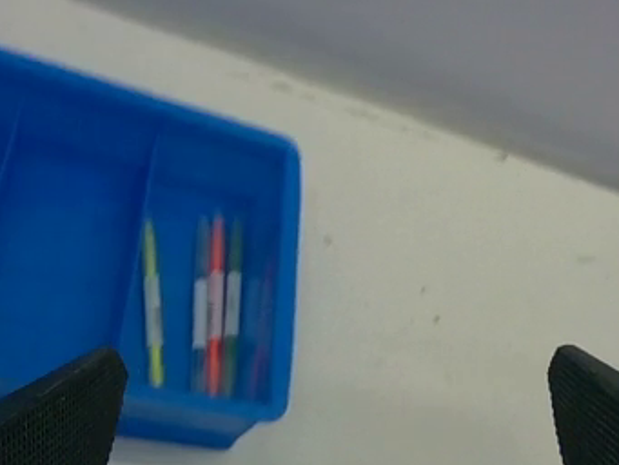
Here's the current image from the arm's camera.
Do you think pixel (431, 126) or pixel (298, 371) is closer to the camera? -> Pixel (298, 371)
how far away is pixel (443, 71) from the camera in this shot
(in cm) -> About 67 cm
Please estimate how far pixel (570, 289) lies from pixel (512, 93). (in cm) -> About 20 cm
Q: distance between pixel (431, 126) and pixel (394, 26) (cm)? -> About 10 cm
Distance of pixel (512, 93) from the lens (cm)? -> About 69 cm
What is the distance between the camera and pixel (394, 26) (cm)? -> About 63 cm
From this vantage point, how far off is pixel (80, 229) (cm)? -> About 48 cm
